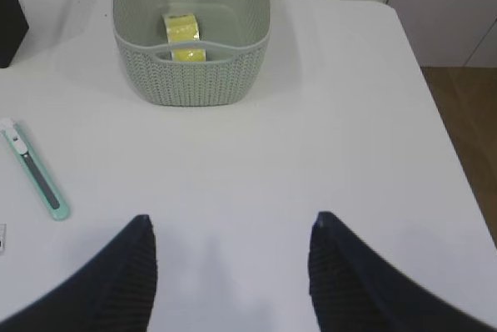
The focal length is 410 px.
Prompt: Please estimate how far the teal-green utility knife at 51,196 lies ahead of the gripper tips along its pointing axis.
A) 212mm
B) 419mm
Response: A)

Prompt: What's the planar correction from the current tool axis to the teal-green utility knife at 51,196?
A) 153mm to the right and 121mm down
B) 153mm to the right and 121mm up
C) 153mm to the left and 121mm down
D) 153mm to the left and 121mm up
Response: C)

